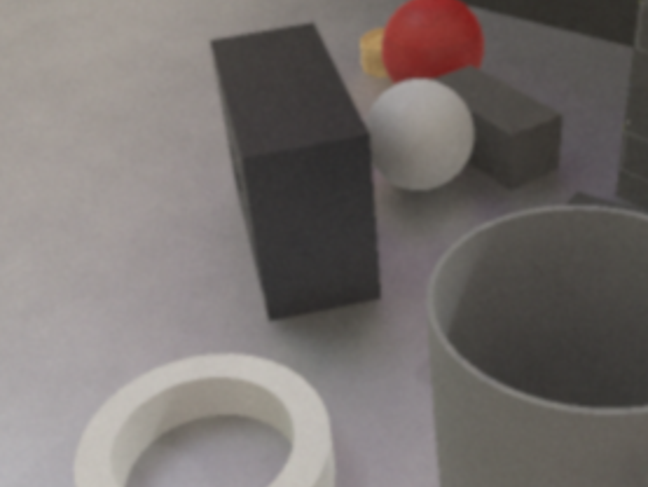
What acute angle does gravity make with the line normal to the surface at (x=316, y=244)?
Approximately 90 degrees
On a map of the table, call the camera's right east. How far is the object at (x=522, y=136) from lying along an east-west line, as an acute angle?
Approximately 59 degrees
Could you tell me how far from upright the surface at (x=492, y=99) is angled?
Approximately 90 degrees
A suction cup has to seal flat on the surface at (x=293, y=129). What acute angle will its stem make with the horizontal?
Approximately 90 degrees
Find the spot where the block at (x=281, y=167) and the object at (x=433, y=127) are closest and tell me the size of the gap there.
Approximately 1.8cm
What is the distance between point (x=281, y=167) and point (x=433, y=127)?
Approximately 12.5cm
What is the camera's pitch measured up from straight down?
Approximately 54 degrees
